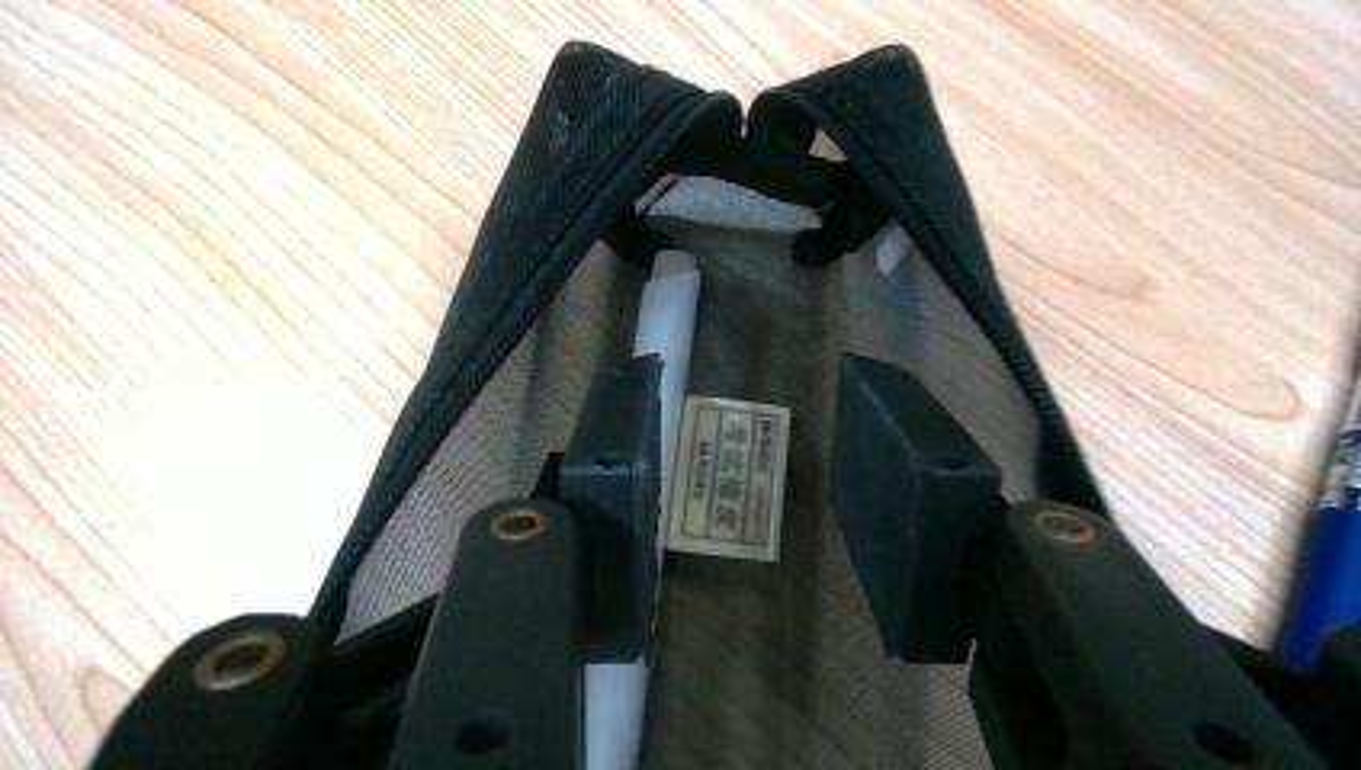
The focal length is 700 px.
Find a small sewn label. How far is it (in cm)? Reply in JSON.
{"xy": [733, 479], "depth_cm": 14.8}
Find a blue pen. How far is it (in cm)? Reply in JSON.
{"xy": [1324, 563], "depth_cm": 14.4}
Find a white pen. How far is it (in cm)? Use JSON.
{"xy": [666, 322], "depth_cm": 15.4}
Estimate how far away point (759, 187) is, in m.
0.143
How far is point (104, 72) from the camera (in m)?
0.183
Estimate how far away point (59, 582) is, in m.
0.149
